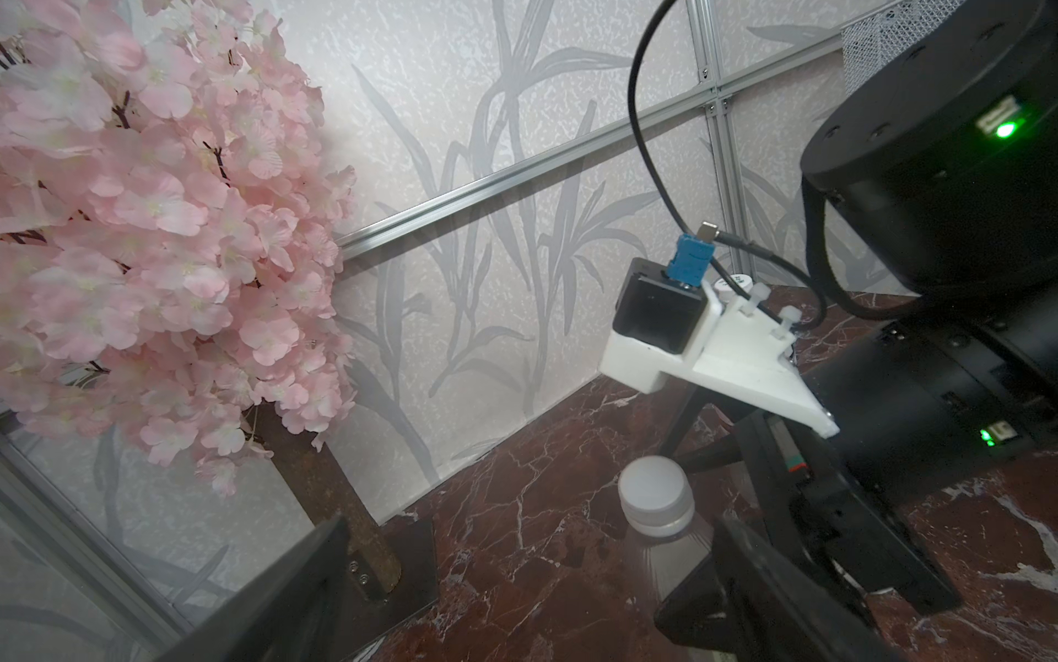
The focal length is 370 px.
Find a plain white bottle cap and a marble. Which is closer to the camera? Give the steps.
Plain white bottle cap: pixel (652, 484), depth ≈ 21.7 cm
Marble: pixel (527, 516), depth ≈ 49.8 cm
Comparison: 21.7 < 49.8
Answer: plain white bottle cap
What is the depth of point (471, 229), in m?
0.627
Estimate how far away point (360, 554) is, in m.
0.442
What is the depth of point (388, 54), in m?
0.539
